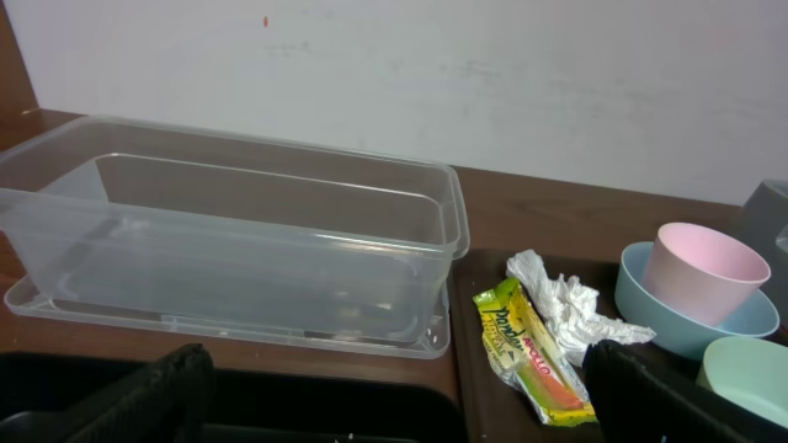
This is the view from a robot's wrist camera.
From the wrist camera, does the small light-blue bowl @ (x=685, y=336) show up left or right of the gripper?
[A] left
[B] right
[B] right
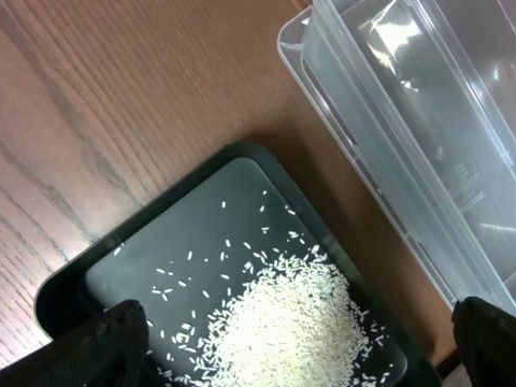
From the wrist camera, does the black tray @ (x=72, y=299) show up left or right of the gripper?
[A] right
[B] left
[B] left
